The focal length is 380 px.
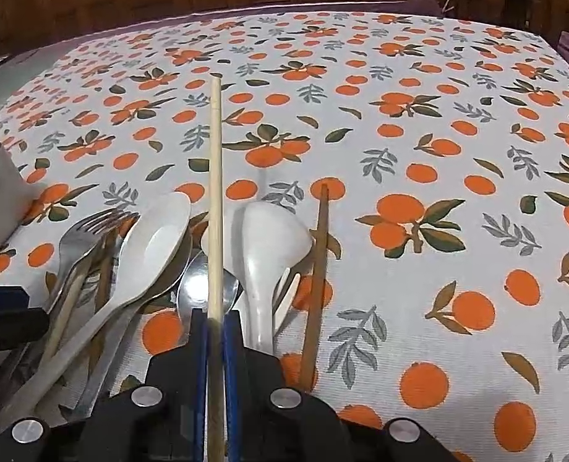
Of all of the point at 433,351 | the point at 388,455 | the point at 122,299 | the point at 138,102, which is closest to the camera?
the point at 388,455

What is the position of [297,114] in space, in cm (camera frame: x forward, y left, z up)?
(29.3, -1.2, 9.2)

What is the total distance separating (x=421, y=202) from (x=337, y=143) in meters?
0.077

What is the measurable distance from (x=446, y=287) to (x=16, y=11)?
2082 mm

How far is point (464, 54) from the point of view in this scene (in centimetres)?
37.0

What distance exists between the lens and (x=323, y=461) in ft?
0.197

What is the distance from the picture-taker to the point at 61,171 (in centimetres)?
27.8

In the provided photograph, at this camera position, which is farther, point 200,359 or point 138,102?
point 138,102

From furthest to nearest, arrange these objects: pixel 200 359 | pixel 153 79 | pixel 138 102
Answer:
pixel 153 79 > pixel 138 102 > pixel 200 359

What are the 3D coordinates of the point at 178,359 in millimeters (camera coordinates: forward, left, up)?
(92, 26, -33)

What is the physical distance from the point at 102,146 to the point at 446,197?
0.885 feet

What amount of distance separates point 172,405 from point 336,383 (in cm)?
8.4

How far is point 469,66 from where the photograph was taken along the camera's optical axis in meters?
0.345

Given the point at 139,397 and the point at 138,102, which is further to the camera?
the point at 138,102

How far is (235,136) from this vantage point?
0.278 meters

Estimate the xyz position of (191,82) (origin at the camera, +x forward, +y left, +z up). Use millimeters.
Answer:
(370, 94, 157)

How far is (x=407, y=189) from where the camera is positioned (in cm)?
21.8

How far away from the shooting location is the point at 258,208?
18.9 cm

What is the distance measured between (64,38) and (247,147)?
1619 mm

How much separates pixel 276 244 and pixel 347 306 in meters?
0.043

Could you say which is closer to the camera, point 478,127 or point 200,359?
point 200,359

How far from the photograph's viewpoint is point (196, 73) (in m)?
0.386

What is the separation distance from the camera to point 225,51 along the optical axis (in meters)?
0.431
